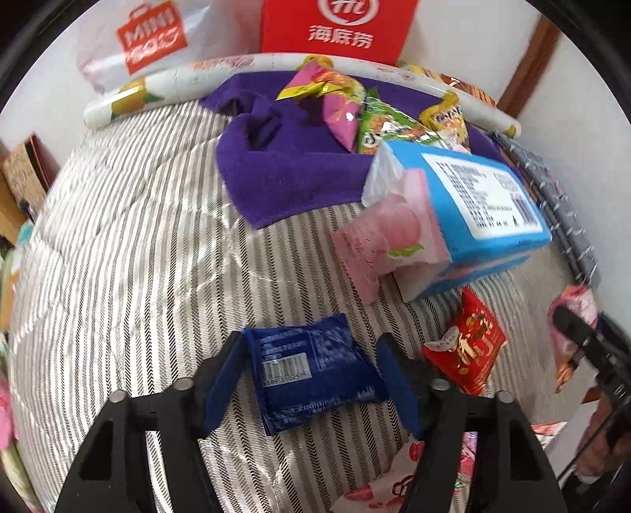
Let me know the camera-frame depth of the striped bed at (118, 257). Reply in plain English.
The striped bed at (118, 257) lies at roughly 131 millimeters from the camera.
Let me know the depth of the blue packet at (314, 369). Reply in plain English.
The blue packet at (314, 369) lies at roughly 111 millimeters from the camera.
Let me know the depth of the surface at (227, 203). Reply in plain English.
The surface at (227, 203) lies at roughly 162 millimeters from the camera.
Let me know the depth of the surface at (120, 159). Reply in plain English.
The surface at (120, 159) lies at roughly 175 millimeters from the camera.
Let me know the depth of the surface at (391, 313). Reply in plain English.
The surface at (391, 313) lies at roughly 140 millimeters from the camera.
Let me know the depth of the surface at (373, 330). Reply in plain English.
The surface at (373, 330) lies at roughly 133 millimeters from the camera.
